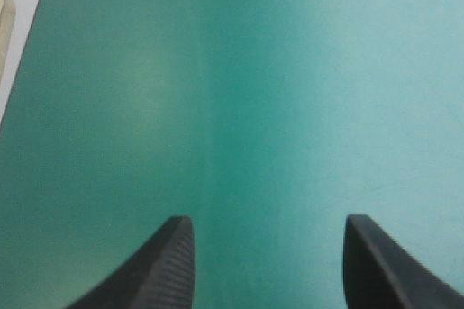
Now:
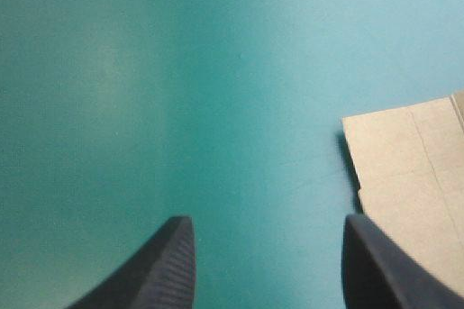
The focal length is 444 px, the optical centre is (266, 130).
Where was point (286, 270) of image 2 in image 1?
[319, 283]
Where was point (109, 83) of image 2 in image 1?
[158, 94]
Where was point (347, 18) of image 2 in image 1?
[387, 40]
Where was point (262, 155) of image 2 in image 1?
[300, 170]
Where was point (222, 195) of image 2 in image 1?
[261, 206]
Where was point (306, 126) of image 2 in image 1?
[344, 144]
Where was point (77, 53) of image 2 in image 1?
[128, 64]
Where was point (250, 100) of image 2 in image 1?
[289, 116]
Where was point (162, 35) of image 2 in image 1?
[209, 50]
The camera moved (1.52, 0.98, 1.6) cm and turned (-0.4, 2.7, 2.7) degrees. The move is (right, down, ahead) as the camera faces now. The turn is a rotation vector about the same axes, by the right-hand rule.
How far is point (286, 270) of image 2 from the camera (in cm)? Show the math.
Match in image 1: (319, 283)
Lens distortion: small
With the camera's turn undone = (319, 283) rotated by (0.4, -2.7, -2.7) degrees = (305, 277)
Disparity in x = 305 - 286 = 19 px
Pixels from centre = 305 - 266 = 39 px
Depth = (focal length * move right - pixels from centre * move ahead) / disparity = (444 * 1.52 - 39 * 1.6) / 19 = (674.88 - 62.4) / 19 = 612.48 / 19 = 32.2 cm
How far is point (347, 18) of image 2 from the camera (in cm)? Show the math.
Match in image 1: (387, 40)
Lens distortion: small
With the camera's turn undone = (387, 40) rotated by (0.4, -2.7, -2.7) degrees = (361, 33)
Disparity in y = 33 - 18 = 15 px
Pixels from centre = 33 - 130 = -97 px
Depth = (focal length * move down - pixels from centre * move ahead) / disparity = (444 * 0.98 - (-97) * 1.6) / 15 = (435.12 - (-155.2)) / 15 = 590.32 / 15 = 39.4 cm
